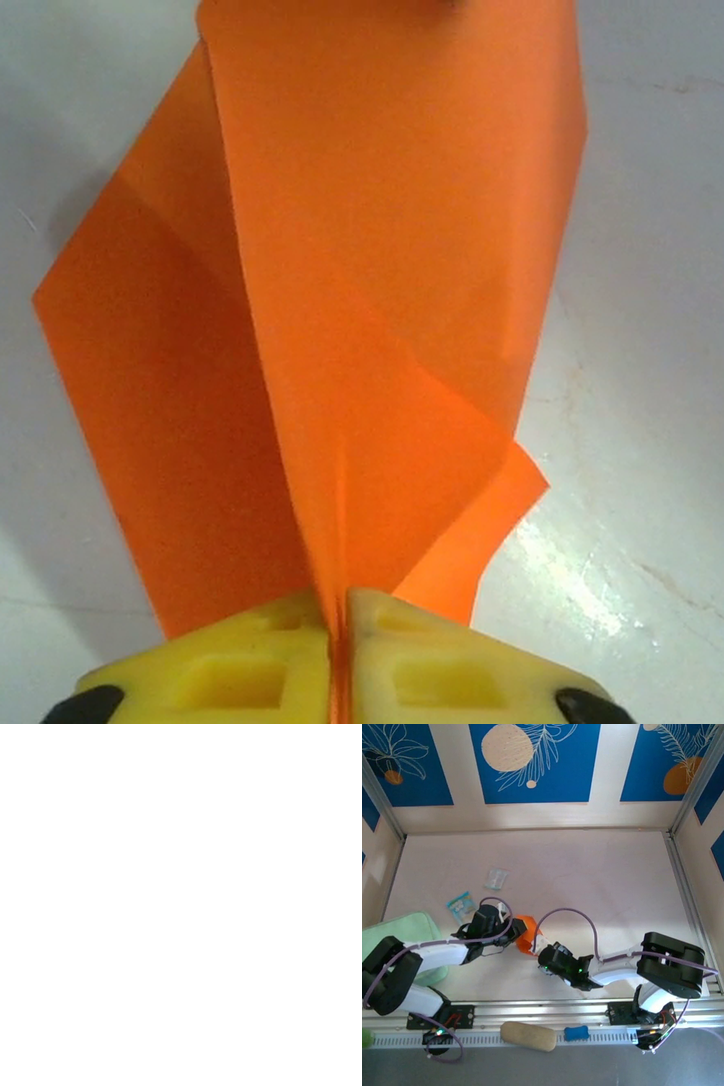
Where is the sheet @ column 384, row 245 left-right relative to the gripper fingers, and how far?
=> Right 1.0 centimeters.
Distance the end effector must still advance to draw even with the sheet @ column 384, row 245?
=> 7.4 centimeters.
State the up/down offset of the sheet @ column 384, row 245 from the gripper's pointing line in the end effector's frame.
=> Up 3.7 centimeters.
